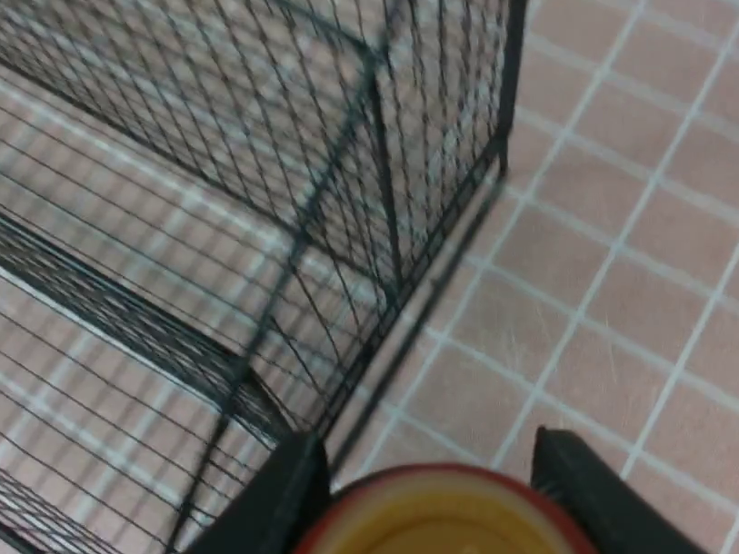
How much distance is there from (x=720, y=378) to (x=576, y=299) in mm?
74

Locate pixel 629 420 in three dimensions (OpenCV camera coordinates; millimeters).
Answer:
(119, 66, 373)

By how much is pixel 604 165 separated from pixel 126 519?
0.935ft

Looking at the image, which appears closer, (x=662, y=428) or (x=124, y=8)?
(x=662, y=428)

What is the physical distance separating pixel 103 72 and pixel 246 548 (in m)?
0.428

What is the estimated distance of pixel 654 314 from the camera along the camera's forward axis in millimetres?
389

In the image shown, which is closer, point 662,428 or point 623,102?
point 662,428

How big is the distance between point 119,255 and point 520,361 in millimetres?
208

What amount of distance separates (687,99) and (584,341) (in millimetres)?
145

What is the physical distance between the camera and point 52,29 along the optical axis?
47.8 cm

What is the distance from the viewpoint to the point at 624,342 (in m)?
0.385

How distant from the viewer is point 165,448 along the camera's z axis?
0.386m

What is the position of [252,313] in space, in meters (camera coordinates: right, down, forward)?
(-0.057, 0.018, 0.406)

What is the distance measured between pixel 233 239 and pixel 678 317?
222mm

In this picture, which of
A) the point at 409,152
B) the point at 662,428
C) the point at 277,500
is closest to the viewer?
the point at 277,500

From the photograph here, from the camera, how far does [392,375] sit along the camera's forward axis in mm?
389

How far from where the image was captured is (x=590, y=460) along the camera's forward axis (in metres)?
0.102

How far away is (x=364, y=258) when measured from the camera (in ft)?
1.337

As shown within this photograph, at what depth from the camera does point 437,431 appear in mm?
379

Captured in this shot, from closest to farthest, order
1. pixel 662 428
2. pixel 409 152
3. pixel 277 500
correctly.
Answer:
pixel 277 500 → pixel 662 428 → pixel 409 152

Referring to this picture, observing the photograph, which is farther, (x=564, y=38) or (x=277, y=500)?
(x=564, y=38)

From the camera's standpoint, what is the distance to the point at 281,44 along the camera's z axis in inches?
18.14

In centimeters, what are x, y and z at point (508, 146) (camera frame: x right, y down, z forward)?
(7.2, -6.8, 42.7)
